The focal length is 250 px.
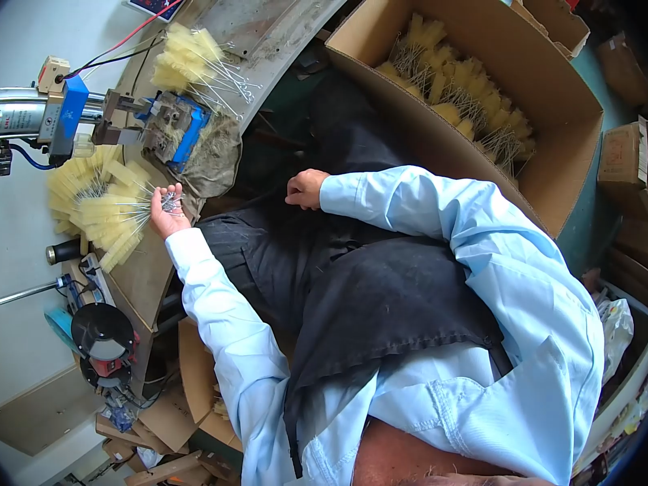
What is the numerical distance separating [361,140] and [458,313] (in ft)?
1.20

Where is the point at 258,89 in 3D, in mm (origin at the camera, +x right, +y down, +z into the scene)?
(-119, -284, 387)

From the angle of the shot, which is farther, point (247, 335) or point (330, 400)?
point (247, 335)

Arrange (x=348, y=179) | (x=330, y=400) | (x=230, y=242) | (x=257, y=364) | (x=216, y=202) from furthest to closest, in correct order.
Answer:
1. (x=216, y=202)
2. (x=230, y=242)
3. (x=348, y=179)
4. (x=257, y=364)
5. (x=330, y=400)

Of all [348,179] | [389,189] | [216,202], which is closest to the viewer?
[389,189]

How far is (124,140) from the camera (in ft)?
1.19

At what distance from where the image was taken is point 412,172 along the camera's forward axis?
1.307 feet

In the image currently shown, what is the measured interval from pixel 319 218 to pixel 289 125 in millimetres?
858

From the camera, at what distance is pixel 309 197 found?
0.45 m

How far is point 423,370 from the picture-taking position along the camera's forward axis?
6.11 inches

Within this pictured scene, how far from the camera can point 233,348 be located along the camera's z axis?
0.34m

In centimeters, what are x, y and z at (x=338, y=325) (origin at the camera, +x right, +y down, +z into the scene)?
(1.4, 7.5, 22.0)

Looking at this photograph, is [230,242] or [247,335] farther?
[230,242]

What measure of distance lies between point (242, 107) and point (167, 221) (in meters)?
0.26

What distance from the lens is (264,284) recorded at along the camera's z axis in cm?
52.0

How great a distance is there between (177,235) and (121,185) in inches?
9.19

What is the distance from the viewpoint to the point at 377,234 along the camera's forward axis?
0.43 m

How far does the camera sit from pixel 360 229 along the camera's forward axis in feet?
1.42

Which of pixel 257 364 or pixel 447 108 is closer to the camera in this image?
pixel 257 364

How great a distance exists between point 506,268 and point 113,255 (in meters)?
0.64

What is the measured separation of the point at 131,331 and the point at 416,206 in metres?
0.87

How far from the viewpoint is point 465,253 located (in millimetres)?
270

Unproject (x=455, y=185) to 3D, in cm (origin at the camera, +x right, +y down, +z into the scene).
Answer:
(20.2, -8.6, 33.7)
